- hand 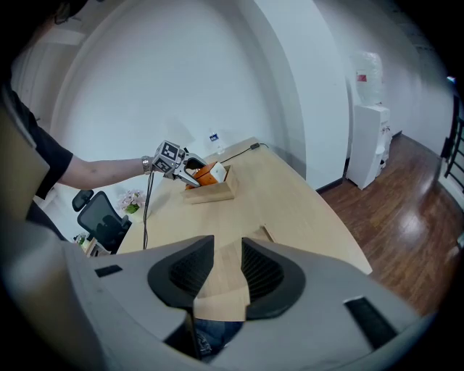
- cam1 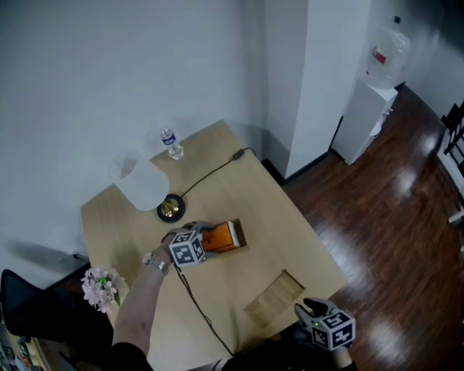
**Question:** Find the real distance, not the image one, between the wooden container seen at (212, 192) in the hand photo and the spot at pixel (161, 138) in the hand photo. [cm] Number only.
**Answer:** 81.3

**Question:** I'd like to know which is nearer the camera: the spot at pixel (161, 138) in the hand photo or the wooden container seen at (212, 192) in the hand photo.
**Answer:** wooden container seen at (212, 192) in the hand photo

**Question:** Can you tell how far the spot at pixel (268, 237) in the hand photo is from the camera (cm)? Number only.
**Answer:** 25.1

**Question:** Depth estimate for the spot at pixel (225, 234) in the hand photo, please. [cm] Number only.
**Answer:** 30.4

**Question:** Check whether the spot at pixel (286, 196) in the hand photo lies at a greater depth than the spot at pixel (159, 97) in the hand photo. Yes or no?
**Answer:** No

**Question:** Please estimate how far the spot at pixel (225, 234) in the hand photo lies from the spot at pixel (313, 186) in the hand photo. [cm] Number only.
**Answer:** 108.6

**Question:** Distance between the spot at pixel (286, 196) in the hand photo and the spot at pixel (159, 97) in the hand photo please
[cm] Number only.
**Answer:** 108.9

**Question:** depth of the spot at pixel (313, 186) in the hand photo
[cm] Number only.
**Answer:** 96.8

